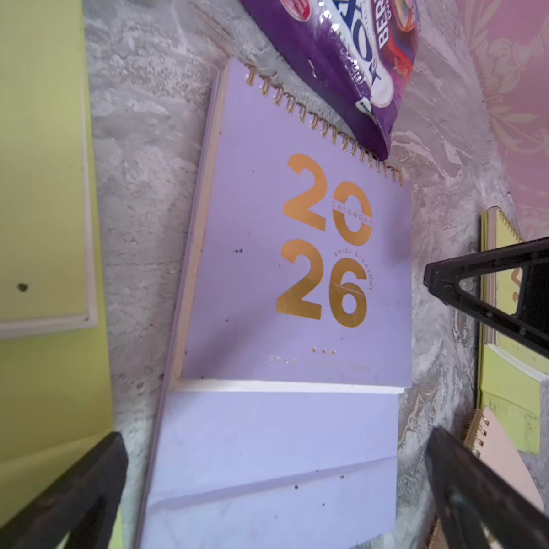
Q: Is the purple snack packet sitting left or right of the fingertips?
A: Relative to the gripper, the purple snack packet is on the right.
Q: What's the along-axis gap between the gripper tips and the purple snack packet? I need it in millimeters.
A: Along the tool axis, the purple snack packet sits beyond the tool tip by 141 millimetres.
